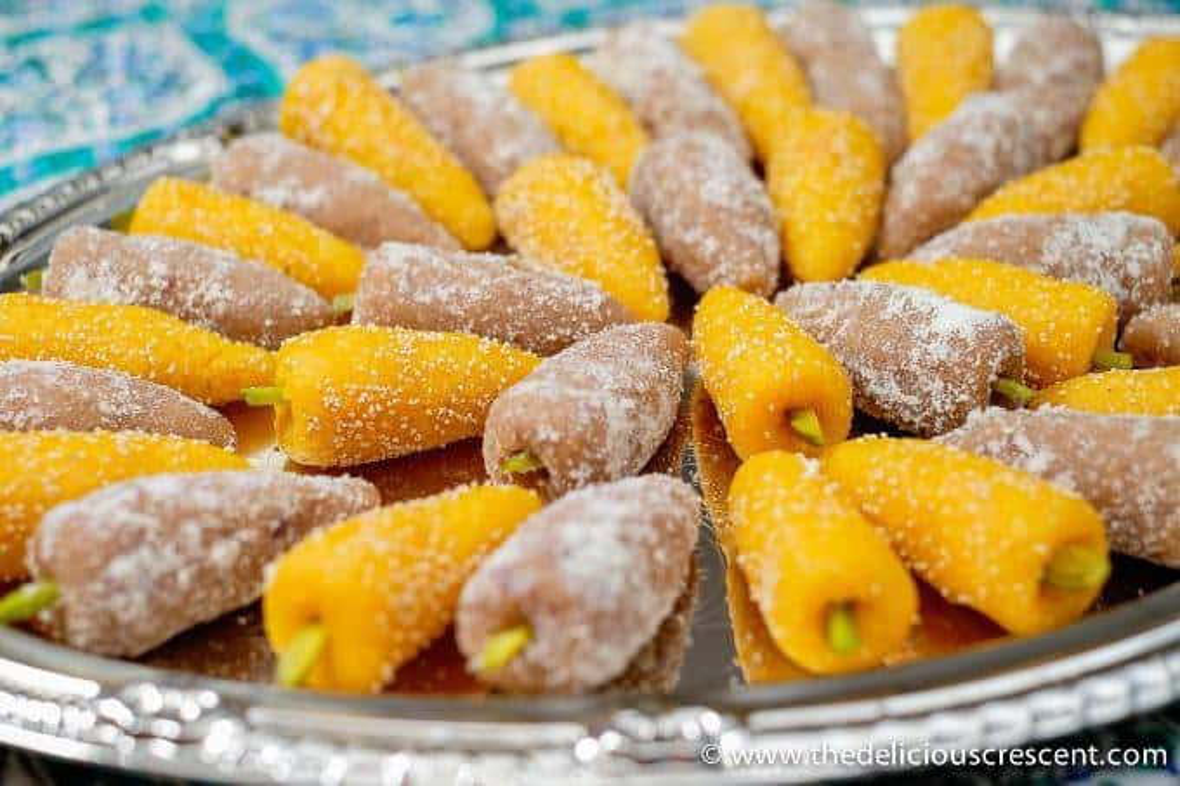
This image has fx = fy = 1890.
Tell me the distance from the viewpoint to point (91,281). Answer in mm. About 254 millimetres
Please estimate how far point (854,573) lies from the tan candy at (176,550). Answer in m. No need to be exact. About 0.07 metres
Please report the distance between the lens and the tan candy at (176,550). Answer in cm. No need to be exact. About 20 centimetres
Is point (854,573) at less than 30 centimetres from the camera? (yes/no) Yes
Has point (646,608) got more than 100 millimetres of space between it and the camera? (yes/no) Yes
